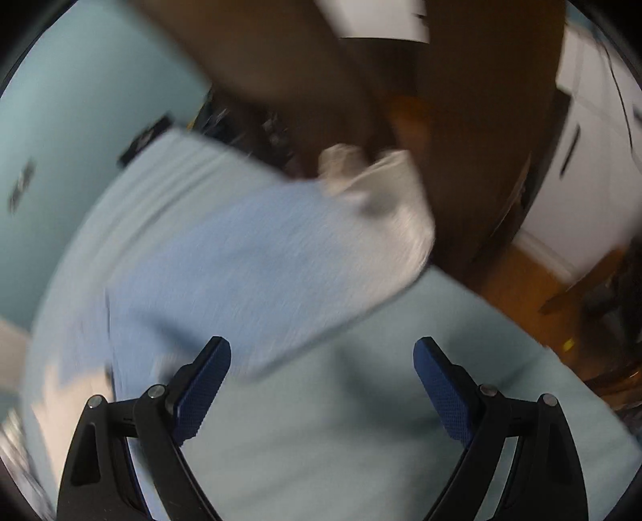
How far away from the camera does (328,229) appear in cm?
22.3

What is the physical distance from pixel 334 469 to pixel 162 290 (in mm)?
276

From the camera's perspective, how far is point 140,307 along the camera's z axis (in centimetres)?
27.5

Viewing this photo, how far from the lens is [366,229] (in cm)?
21.5

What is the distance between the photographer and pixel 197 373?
0.084 m

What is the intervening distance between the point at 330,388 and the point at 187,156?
53.7 cm

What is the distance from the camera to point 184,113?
4.004 feet

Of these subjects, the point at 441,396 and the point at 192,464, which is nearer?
the point at 441,396

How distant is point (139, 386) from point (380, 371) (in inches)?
10.66

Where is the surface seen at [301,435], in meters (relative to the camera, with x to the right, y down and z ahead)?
(-0.013, 0.124, 0.163)

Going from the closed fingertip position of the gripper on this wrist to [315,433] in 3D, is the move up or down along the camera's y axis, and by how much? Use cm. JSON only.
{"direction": "down", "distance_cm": 8.4}

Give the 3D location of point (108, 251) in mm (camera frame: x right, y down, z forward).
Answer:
(-451, -50, 390)

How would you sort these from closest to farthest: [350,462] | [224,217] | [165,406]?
[165,406]
[350,462]
[224,217]

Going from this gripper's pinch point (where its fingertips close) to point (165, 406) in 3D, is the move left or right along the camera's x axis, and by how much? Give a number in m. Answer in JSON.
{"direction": "left", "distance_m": 0.053}

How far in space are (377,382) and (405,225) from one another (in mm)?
133

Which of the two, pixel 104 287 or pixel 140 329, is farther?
pixel 104 287

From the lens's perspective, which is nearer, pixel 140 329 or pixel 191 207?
pixel 140 329

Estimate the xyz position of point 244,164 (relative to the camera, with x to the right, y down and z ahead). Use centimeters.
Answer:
(-11.6, -17.5, 35.2)

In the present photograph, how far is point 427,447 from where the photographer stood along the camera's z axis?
135mm

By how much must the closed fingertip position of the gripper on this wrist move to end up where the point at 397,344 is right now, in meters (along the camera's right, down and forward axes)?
(0.059, 0.016, 0.048)

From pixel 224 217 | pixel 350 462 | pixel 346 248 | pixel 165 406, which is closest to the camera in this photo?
pixel 165 406

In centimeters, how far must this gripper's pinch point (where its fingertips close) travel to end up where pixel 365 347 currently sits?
6.7

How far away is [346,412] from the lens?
0.537ft

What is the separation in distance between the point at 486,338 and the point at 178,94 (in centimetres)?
187.2

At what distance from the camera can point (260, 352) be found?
0.194 m

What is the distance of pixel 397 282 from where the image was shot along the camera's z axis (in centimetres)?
19.5
